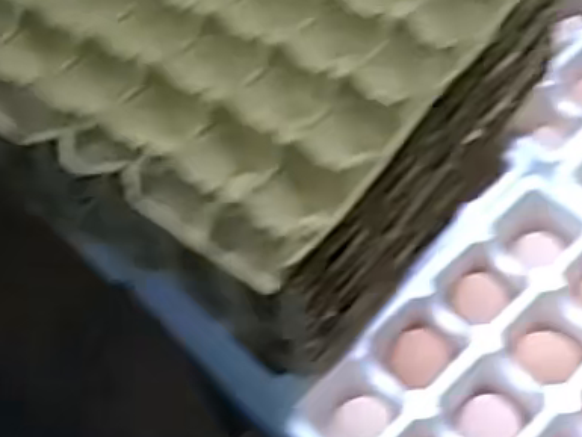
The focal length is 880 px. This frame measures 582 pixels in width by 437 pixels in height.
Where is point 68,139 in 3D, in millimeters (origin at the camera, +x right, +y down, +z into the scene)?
(-121, -44, 514)

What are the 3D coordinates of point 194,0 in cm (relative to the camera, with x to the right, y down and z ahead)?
(-5.6, -13.0, 54.1)

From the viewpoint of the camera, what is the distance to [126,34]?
1.753 ft

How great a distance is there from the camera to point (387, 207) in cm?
49.3

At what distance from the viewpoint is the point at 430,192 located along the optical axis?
532 millimetres

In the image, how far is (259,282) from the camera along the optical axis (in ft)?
1.49

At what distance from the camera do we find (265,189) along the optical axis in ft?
1.49

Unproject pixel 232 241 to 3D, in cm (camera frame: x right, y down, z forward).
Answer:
(-2.8, 1.2, 46.0)

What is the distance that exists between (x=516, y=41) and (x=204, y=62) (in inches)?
7.40

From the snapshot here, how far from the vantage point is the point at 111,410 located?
1.45m

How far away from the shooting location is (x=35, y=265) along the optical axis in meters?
1.64

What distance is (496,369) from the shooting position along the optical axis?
528mm

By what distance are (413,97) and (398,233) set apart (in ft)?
0.30

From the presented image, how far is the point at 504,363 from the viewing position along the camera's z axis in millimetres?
527
